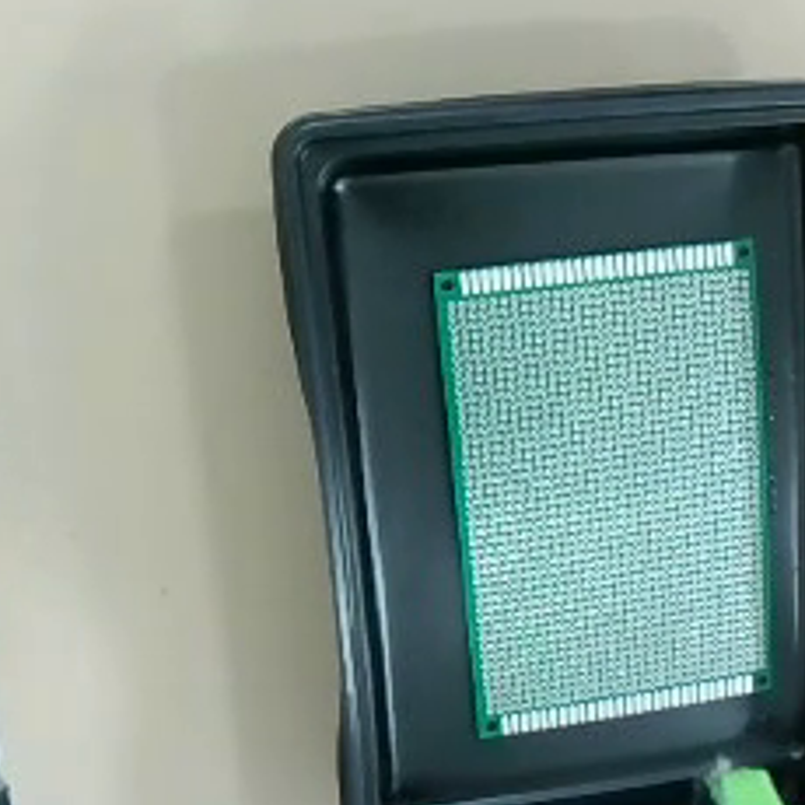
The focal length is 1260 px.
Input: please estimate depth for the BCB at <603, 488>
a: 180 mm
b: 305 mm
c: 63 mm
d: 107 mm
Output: b
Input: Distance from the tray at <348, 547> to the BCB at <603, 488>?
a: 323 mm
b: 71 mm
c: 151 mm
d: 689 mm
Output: b
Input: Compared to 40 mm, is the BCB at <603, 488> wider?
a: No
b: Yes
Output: b
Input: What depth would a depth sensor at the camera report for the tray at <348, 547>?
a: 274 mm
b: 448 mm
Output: a
